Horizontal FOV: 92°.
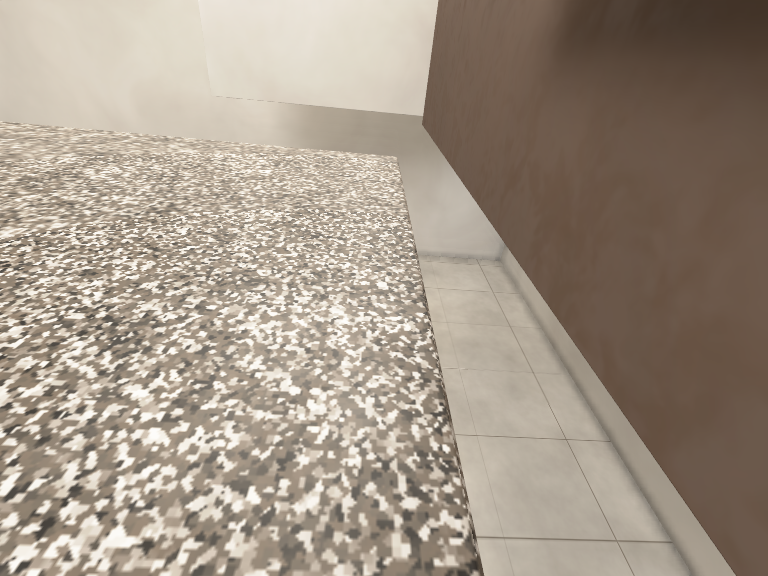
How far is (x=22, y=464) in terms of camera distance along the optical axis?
14.4 cm

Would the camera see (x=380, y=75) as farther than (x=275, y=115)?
No

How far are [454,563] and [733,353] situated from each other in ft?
0.48

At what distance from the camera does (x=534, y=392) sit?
136.9 cm

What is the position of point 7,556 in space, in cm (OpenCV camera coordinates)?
(-12.2, 8.7, 11.9)

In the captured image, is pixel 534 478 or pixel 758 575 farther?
pixel 534 478

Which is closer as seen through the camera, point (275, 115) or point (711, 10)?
point (711, 10)

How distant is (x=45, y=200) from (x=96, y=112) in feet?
6.52

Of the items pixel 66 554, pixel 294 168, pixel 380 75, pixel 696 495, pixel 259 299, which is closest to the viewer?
pixel 66 554

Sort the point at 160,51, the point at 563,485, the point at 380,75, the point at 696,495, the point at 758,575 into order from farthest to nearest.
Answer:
the point at 160,51
the point at 380,75
the point at 563,485
the point at 696,495
the point at 758,575

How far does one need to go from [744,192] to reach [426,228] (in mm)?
2048

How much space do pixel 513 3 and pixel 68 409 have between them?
22.54 inches

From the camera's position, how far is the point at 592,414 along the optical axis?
4.277 feet

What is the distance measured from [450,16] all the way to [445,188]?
1.23 m

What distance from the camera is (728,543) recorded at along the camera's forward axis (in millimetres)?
154

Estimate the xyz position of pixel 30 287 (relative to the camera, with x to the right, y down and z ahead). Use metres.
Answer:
(-0.232, 0.000, 0.241)

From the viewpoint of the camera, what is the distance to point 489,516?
0.97m

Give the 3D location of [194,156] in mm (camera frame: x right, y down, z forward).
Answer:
(-284, -197, 550)

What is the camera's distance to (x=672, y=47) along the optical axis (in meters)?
0.20

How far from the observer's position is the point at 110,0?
1.60m

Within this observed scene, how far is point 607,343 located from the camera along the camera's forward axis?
23.7cm

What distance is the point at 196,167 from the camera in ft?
1.65

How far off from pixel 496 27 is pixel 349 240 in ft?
1.30
